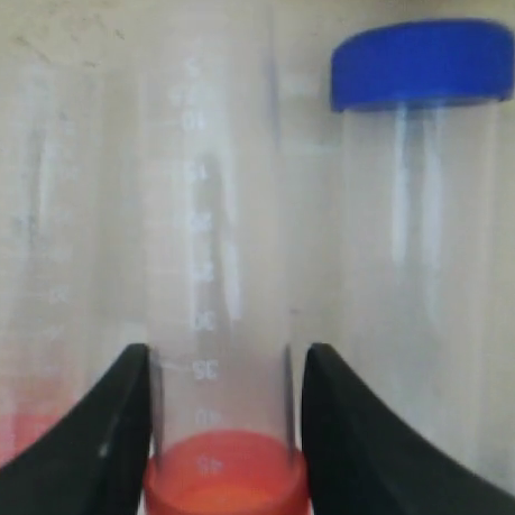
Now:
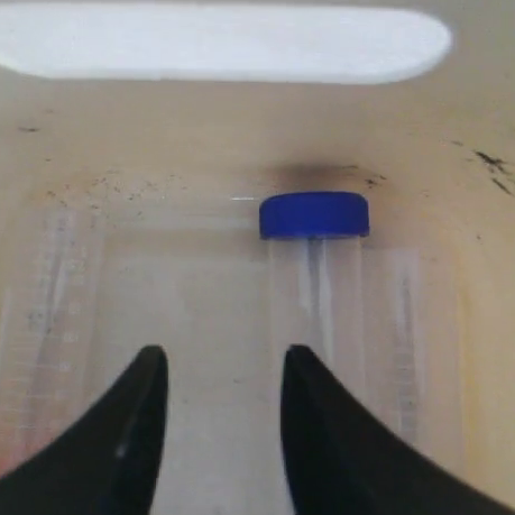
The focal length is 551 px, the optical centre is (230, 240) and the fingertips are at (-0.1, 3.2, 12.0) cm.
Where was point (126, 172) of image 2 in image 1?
[135, 4]
